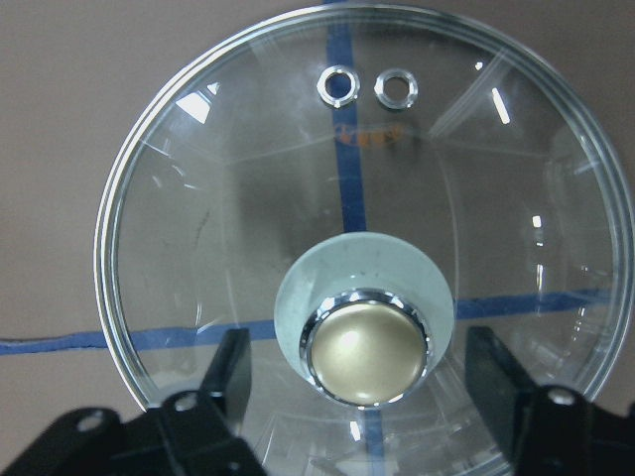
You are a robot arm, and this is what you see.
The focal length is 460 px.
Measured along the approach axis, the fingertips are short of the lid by 5.5 centimetres.
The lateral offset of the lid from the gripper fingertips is 2.0 centimetres to the right.
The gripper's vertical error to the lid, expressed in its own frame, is 7.7 centimetres up.
